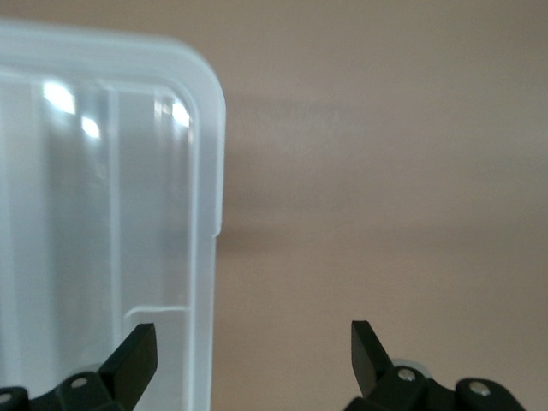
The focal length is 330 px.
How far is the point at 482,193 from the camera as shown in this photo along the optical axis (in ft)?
1.330

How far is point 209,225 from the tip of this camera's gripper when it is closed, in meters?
0.063

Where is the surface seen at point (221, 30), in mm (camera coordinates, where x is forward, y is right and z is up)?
(337, -56, 181)

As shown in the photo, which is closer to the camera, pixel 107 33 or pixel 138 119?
pixel 138 119

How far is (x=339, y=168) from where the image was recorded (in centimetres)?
37.8

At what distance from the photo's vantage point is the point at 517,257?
42.8 cm

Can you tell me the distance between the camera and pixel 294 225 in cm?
38.4

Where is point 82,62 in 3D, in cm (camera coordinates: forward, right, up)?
(16.5, -9.7, 7.3)

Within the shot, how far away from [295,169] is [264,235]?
0.083 metres

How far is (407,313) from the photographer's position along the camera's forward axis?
0.423 meters

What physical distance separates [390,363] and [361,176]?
287 millimetres

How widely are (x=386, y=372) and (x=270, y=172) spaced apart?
11.04 inches

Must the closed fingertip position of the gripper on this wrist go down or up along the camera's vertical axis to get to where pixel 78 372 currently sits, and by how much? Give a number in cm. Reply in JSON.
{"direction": "down", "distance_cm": 10.2}

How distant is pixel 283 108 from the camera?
35.9cm

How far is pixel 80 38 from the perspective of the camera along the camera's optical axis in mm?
156

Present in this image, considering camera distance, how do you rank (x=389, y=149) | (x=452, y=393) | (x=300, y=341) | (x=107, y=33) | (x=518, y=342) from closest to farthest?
(x=452, y=393) → (x=107, y=33) → (x=389, y=149) → (x=300, y=341) → (x=518, y=342)

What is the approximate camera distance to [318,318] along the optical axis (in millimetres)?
408

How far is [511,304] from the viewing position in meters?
0.439

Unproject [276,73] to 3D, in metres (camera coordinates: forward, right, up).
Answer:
(0.351, 0.000, 0.142)

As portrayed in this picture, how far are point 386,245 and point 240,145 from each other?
211mm

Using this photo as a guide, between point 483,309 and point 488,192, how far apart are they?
0.517 feet

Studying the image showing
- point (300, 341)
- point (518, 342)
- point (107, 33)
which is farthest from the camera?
point (518, 342)

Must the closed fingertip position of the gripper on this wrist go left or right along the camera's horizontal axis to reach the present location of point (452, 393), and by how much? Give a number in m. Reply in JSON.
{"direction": "right", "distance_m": 0.065}

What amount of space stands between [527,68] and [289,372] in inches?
18.27

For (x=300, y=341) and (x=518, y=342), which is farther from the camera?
(x=518, y=342)

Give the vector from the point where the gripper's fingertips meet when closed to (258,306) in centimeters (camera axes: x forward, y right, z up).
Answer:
(23.2, -1.1, -5.9)

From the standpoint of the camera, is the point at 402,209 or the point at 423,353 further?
the point at 423,353
